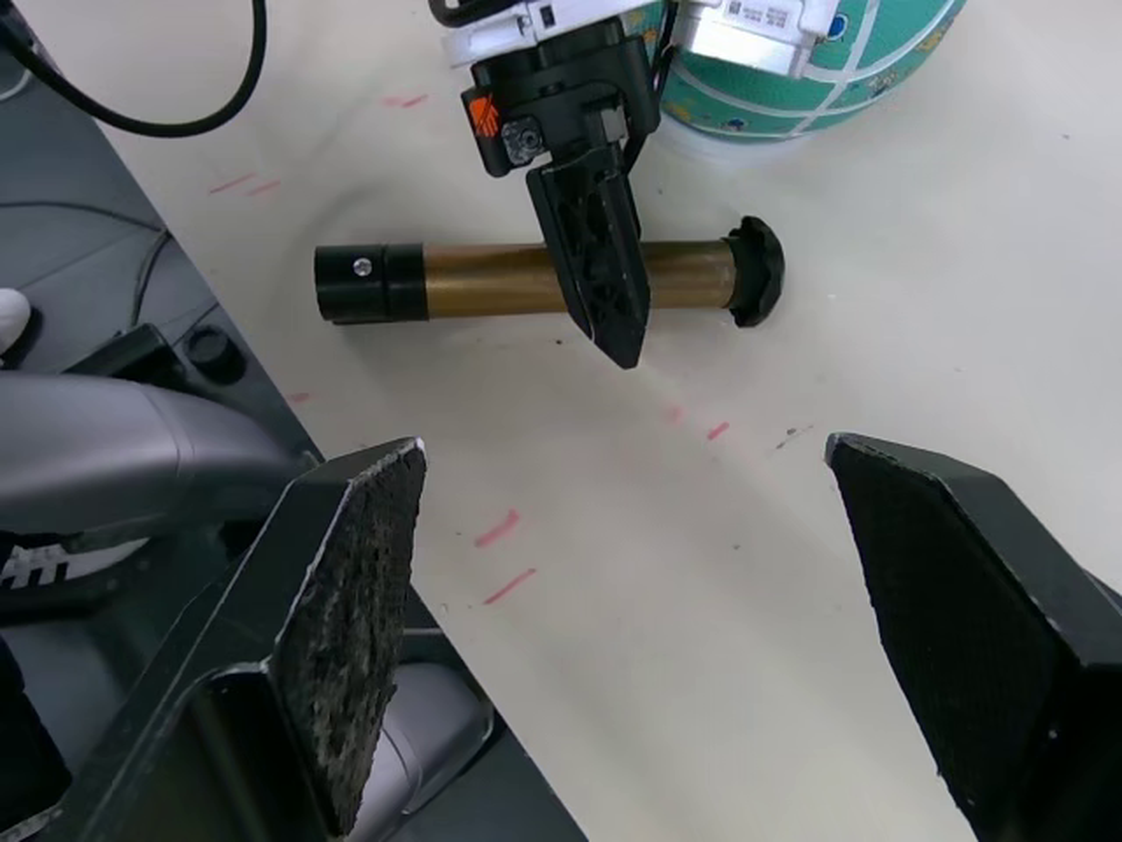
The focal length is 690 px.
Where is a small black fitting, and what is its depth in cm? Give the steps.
Location: (758, 249)
Edge pixels: (752, 217), (760, 324)
Span in the image = sqrt((760 - 752)**2 + (324 - 217)**2) = 107 px
Actual span ~ 4.5 cm
Distance = focal length * actual span / span in the image = 690 * 4.5 / 107 = 29.0 cm
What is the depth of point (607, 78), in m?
0.210
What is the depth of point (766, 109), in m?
0.288
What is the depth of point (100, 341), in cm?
100.8
